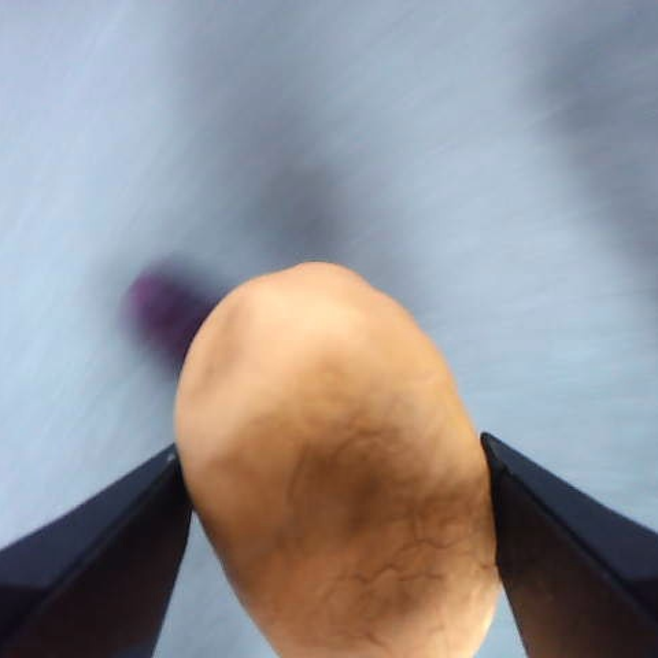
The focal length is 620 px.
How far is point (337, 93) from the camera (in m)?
0.392
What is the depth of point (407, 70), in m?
0.402
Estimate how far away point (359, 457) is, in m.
0.097
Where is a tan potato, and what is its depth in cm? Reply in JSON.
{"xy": [333, 458], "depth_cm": 9.6}
